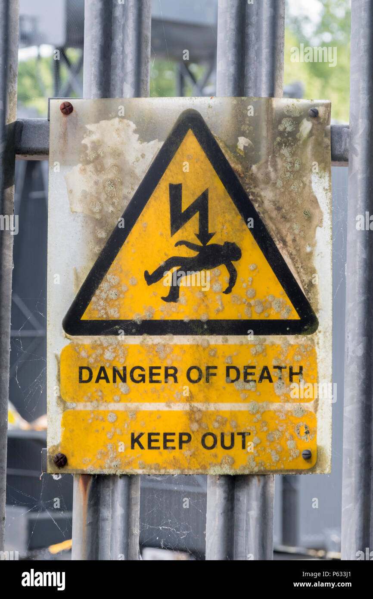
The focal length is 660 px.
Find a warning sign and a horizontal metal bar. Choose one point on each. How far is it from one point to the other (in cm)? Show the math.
Warning sign: at (188, 287), depth ~ 71.1 cm
Horizontal metal bar: at (39, 140), depth ~ 72.8 cm
Difference in the image plane ~ 23.0 cm
Depth difference = 72.8 - 71.1 = 1.7 cm
Straight-line distance = sqrt(difference in the image plane**2 + depth difference**2) = sqrt(23.0**2 + 1.7**2) = 23.1 cm
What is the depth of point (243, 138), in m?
0.711
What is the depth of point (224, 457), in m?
0.706
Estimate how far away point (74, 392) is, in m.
0.709
